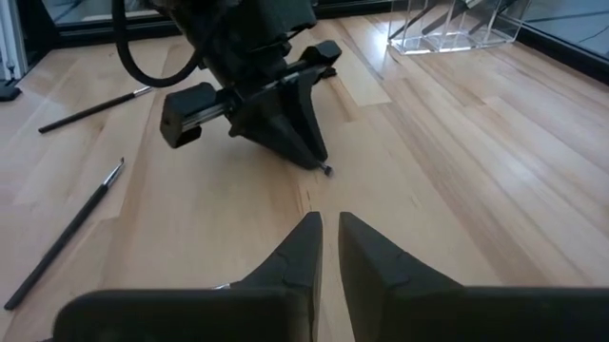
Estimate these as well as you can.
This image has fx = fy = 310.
whats closer to the camera the spot at (53, 27) or the spot at (323, 120)

the spot at (323, 120)

What's the difference between how far the spot at (38, 137) is and how far the spot at (63, 232) is from the camera?

0.097 m

distance from camera to the spot at (582, 46)?

0.392 m

What's the spatial distance between the spot at (323, 120) and the spot at (582, 46)?

0.361 m

How far off is the spot at (282, 180) from whoever took this picture?

0.264 m

